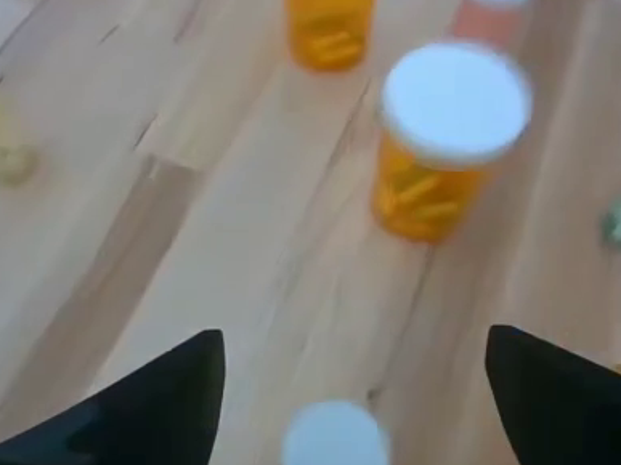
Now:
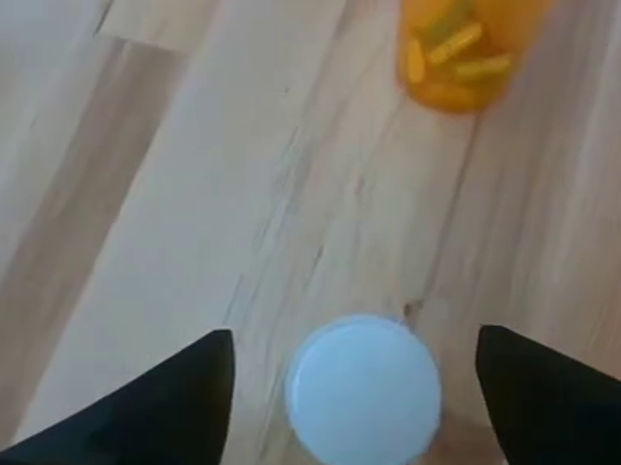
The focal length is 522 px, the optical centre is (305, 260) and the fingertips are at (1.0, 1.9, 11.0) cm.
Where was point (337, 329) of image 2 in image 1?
[315, 409]
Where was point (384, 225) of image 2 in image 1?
[355, 326]
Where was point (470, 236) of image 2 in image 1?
[422, 340]
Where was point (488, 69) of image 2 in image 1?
[441, 211]
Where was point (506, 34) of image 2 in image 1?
[455, 186]
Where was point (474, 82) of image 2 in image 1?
[430, 220]
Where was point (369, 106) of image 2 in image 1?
[348, 229]
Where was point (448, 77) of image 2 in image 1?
[411, 214]
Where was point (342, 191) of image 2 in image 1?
[323, 297]
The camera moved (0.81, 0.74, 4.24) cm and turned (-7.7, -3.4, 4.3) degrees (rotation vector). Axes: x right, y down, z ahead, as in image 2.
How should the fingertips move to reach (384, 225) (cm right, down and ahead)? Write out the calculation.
Same point in image 1: (355, 326)
Lens distortion: small
Without the rotation = (355, 326) rotated by (7.7, 3.4, -4.3) degrees = (388, 251)
Disparity in y = 251 - 225 = 26 px
Pixels from centre = 251 - 260 = -9 px
Depth = (focal length * move down - pixels from centre * move ahead) / disparity = (522 * 0.74 - (-9) * 4.24) / 26 = (386.28 - (-38.16)) / 26 = 424.44 / 26 = 16.3 cm
Right of the camera = (x - centre x) * depth / focal length = (384 - 305) * 16.3 / 522 = 2.5 cm
Down from the camera = (y - centre y) * depth / focal length = (225 - 260) * 16.3 / 522 = -1.1 cm
Offset = (right, down, depth) - fingertips = (2.5, -1.1, 16.3) - (1.0, 1.9, 11.0) = (1.5, -3.0, 5.3) cm
If I closed now, would that point be between the fingertips? no
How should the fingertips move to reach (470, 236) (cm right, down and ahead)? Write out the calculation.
Same point in image 1: (422, 340)
Lens distortion: small
Without the rotation = (422, 340) rotated by (7.7, 3.4, -4.3) degrees = (457, 260)
Disparity in y = 260 - 236 = 24 px
Pixels from centre = 260 - 260 = 0 px
Depth = (focal length * move down - pixels from centre * move ahead) / disparity = (522 * 0.74 - 0 * 4.24) / 24 = (386.28 - 0) / 24 = 386.28 / 24 = 16.1 cm
Right of the camera = (x - centre x) * depth / focal length = (470 - 305) * 16.1 / 522 = 5.1 cm
Down from the camera = (y - centre y) * depth / focal length = (236 - 260) * 16.1 / 522 = -0.7 cm
Offset = (right, down, depth) - fingertips = (5.1, -0.7, 16.1) - (1.0, 1.9, 11.0) = (4.1, -2.6, 5.1) cm
If I closed now, would that point be between the fingertips? no
